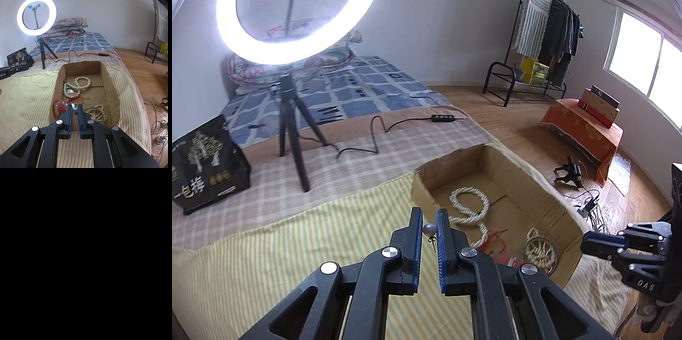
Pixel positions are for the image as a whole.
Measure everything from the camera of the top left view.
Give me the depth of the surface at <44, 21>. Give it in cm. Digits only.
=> 28.1
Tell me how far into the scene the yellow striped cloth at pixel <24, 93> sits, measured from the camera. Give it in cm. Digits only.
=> 29.5
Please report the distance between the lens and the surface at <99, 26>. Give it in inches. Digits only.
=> 49.0
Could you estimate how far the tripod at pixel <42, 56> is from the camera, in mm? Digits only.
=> 419
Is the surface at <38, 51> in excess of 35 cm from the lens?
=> yes
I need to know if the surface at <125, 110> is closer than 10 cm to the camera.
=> no
